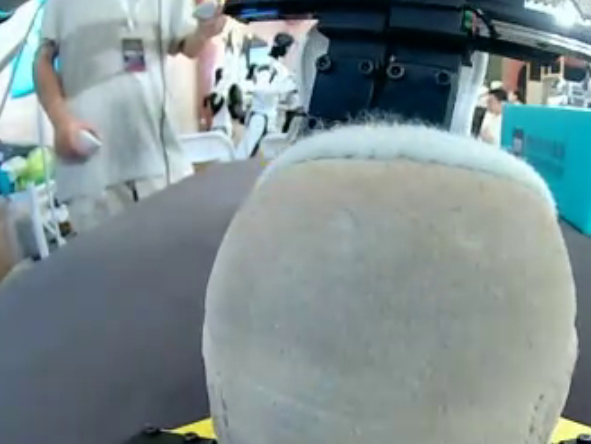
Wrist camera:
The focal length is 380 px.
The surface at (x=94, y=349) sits 214 mm from the camera.
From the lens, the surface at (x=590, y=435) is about 57 mm away.
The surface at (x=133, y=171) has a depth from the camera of 971 mm.
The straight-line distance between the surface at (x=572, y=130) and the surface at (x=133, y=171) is 984 mm.
